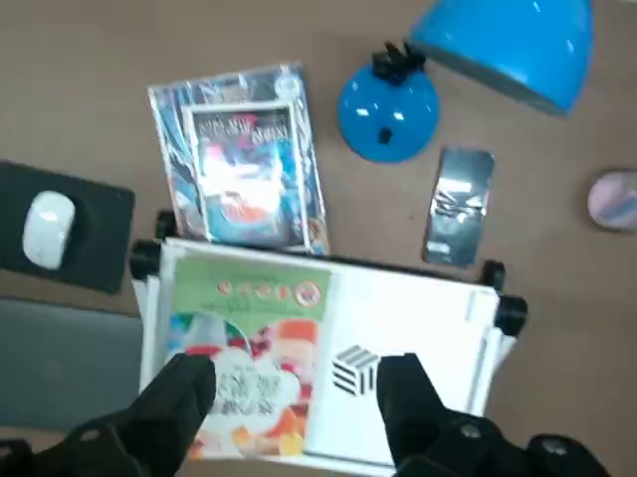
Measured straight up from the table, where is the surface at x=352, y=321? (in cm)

Its height is 11.4 cm.

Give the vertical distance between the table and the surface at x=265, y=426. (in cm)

Its height is 12.9 cm.

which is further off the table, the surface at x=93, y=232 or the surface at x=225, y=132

The surface at x=225, y=132 is higher.

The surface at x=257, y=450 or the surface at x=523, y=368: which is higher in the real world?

The surface at x=257, y=450 is higher.

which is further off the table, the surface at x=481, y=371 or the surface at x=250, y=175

It's the surface at x=481, y=371.

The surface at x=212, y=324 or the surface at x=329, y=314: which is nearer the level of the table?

The surface at x=329, y=314 is lower.

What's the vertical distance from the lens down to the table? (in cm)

It's 55.8 cm up.

